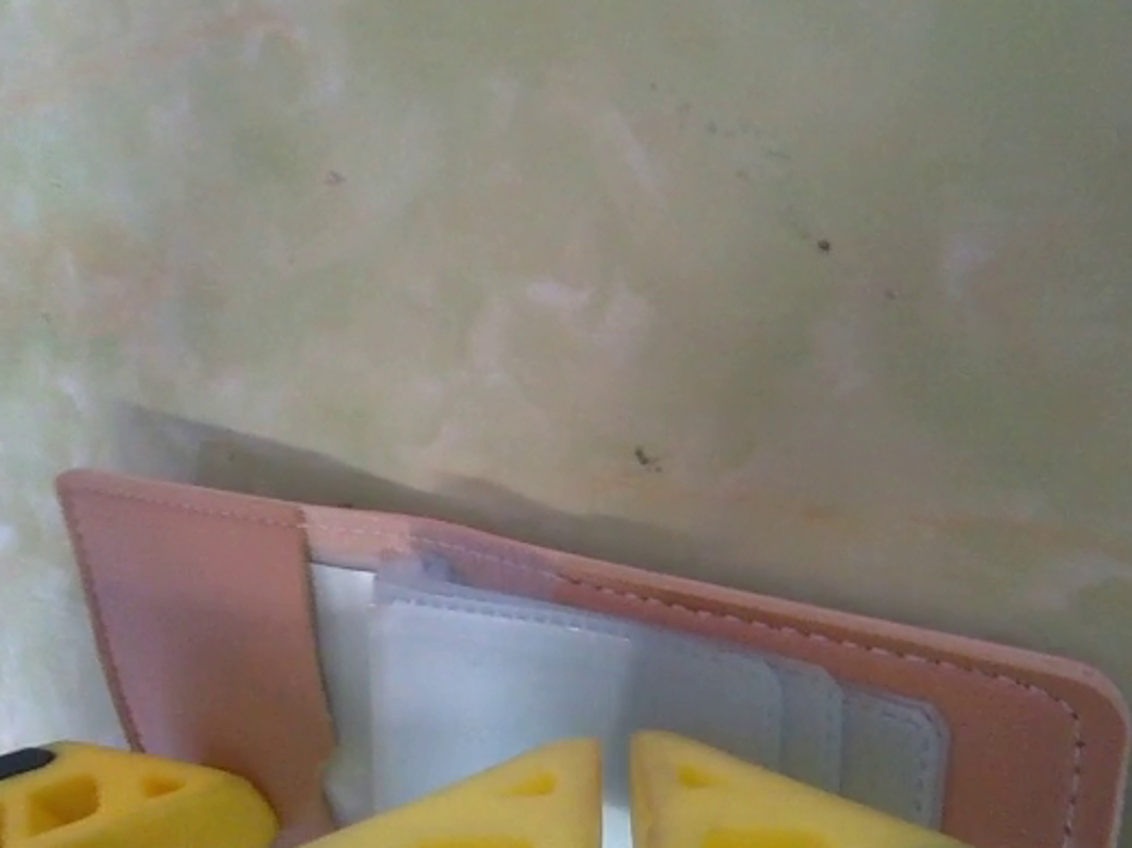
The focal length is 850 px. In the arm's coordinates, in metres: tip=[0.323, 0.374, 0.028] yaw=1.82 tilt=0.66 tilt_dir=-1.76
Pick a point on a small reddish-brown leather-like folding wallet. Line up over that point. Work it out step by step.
Small reddish-brown leather-like folding wallet: pixel (354, 659)
Going straight down, the gripper lands at: (656, 741)
Gap right in the picture ≈ -0.052 m
Gap up in the picture ≈ -0.002 m
Picture right, in the arm's axes = (cos(yaw), sin(yaw)) = (cos(1.82), sin(1.82)) = (-0.247, 0.969)
Picture up, in the arm's axes = (-sin(yaw), cos(yaw)) = (-0.969, -0.247)
Move = gap right * picture right + gap up * picture up = -0.052 * (-0.247, 0.969) + (-0.002) * (-0.969, -0.247) = (0.015, -0.050) m
New position = tip + move = (0.323, 0.374) + (0.015, -0.050) = (0.338, 0.324) m
Length of the move = sqrt(0.015^2 + (-0.050)^2) = 0.052 m
Lined up already (within 0.02 m)? 0.052 >= 0.02, so no
